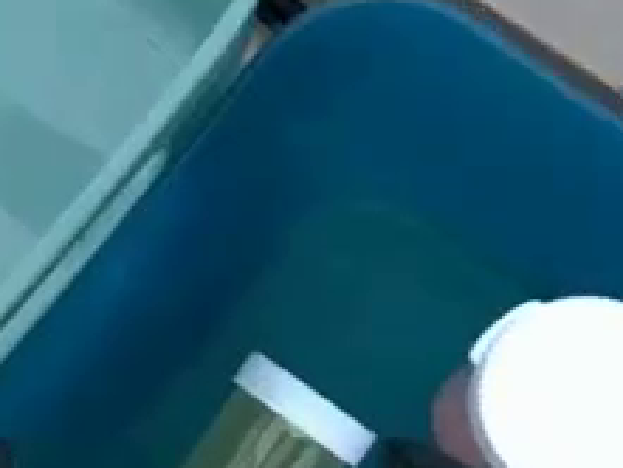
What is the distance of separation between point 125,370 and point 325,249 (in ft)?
0.16

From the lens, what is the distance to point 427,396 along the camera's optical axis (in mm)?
180

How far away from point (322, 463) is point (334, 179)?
54 millimetres

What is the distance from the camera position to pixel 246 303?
0.18m

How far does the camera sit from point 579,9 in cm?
19.9

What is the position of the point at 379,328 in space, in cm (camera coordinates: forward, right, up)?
(18.3, 1.2, -1.9)

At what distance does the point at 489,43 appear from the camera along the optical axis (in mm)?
125

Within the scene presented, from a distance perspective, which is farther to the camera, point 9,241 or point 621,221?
point 9,241

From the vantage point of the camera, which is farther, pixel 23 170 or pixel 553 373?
pixel 23 170

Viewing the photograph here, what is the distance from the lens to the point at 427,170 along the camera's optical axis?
169mm

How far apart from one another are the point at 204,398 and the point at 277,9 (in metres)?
0.08

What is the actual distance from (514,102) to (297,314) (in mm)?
68

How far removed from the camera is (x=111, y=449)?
17.5cm

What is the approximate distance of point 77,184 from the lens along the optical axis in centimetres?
18.6

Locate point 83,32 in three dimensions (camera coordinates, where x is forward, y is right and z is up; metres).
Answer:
(0.193, -0.049, 0.043)

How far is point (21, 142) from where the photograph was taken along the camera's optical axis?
7.42 inches

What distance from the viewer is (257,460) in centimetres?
15.7

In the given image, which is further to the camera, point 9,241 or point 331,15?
point 9,241

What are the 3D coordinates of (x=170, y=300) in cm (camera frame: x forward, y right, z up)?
(15.7, -2.5, -1.1)

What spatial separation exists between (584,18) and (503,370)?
10.3 centimetres
